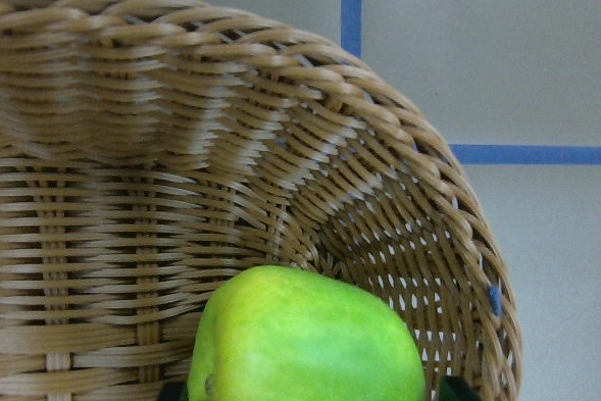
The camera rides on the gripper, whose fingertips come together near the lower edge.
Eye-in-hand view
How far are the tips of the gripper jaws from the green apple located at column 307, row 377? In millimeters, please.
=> The gap is 22 mm.
